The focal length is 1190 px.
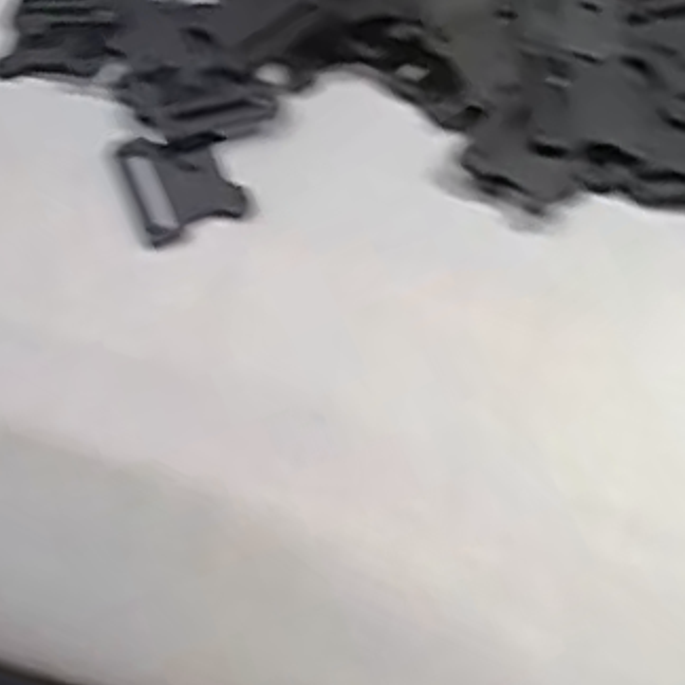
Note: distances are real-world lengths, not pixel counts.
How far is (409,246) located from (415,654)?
0.492 feet

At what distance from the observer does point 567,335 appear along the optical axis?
0.437m

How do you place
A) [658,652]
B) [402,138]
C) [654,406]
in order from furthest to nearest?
[402,138] → [654,406] → [658,652]

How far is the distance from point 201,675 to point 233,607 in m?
0.023

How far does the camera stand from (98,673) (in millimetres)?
369

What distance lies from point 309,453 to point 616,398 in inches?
4.34

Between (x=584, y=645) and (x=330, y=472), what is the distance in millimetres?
98

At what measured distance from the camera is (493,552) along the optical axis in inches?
15.57

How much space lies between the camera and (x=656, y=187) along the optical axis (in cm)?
46.0

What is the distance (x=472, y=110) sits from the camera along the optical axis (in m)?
0.470

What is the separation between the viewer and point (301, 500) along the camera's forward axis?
1.317ft

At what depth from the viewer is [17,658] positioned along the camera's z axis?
37.0cm

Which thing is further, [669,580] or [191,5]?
[191,5]

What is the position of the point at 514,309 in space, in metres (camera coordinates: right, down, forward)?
(0.063, -0.012, 0.440)

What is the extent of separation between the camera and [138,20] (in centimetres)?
49.7

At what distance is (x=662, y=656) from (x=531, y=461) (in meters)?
0.074

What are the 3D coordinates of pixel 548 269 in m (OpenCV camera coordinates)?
(0.077, -0.027, 0.450)

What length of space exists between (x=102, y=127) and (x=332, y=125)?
9.3 cm

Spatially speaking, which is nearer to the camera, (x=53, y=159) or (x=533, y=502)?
(x=533, y=502)

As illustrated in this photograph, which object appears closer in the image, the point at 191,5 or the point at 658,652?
the point at 658,652

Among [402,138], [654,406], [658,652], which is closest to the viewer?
[658,652]

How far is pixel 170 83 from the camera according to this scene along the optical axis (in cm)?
47.5

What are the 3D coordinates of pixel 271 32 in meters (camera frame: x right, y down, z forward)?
(-0.029, -0.126, 0.478)
